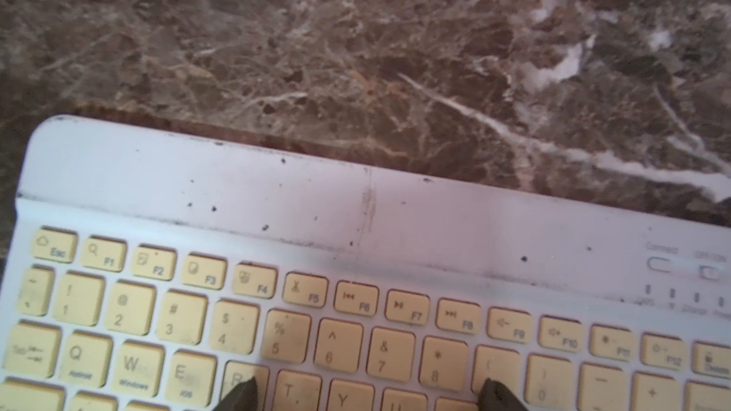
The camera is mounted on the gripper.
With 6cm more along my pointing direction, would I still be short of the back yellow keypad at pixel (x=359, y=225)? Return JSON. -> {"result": false}
